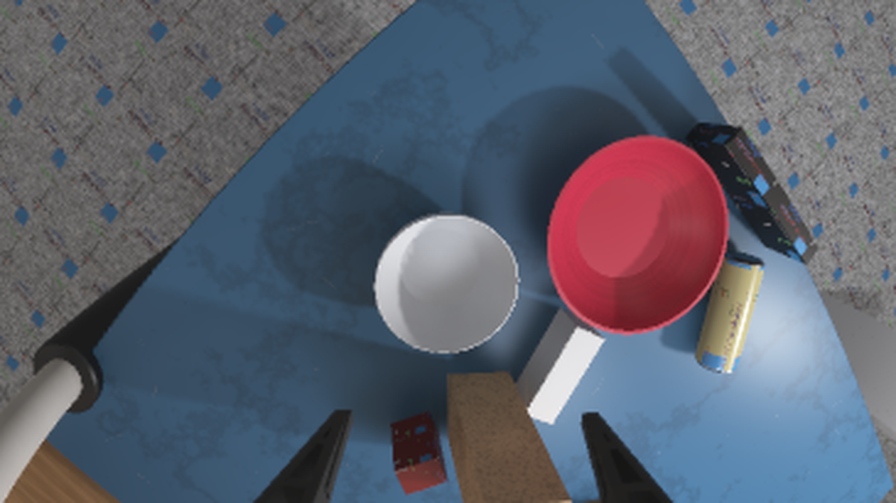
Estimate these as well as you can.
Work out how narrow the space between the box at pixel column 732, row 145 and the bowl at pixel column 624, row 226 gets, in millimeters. 17 millimeters.
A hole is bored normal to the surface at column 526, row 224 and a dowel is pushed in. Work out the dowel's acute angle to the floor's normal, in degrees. 0°.
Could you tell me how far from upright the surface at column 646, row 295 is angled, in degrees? 46°.
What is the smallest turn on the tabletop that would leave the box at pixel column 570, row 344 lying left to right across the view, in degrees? 63°.
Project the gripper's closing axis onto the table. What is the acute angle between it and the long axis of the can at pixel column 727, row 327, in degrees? 84°.
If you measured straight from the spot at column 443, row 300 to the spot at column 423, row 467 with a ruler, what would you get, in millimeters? 165 millimeters.
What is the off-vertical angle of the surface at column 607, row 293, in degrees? 49°.
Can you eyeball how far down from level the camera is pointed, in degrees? 73°.
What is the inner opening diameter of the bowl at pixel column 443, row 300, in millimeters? 125 millimeters.
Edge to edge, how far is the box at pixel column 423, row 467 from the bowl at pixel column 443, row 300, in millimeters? 100 millimeters.
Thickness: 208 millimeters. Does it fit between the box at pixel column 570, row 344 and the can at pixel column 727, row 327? Nope.
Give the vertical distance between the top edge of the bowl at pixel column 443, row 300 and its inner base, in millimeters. 59 millimeters.
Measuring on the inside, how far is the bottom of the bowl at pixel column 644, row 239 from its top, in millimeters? 48 millimeters.
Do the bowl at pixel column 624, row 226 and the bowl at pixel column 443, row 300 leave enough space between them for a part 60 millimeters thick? Nope.
